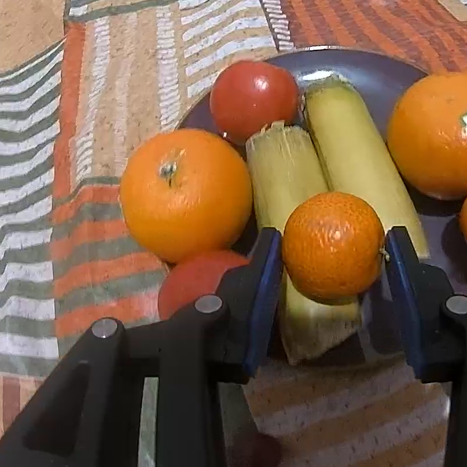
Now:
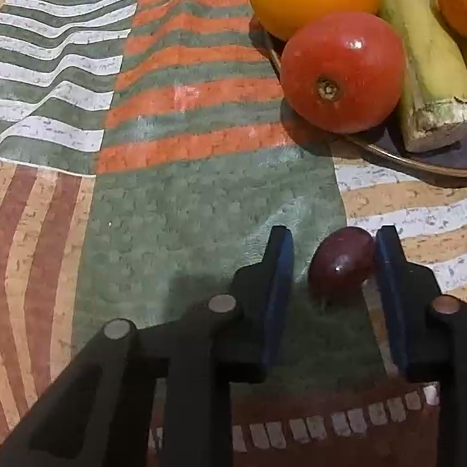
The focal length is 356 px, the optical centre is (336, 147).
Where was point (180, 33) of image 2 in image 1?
[87, 246]
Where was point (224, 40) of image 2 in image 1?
[125, 249]
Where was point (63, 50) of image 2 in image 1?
[4, 253]
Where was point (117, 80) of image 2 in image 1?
[53, 287]
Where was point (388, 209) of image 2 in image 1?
[289, 404]
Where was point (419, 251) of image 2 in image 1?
[321, 436]
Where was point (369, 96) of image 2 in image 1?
hidden
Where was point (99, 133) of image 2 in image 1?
[54, 341]
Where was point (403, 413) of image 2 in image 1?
out of view
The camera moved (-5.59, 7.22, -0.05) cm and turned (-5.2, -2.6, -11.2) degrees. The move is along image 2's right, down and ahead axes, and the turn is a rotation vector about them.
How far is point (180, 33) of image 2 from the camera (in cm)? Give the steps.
In image 1: (87, 246)
Lens distortion: too large to triangulate
Depth by eye ≈ 16.8 cm
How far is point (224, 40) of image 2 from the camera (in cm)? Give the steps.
In image 1: (125, 249)
Lens distortion: too large to triangulate
Depth by eye ≈ 17.3 cm
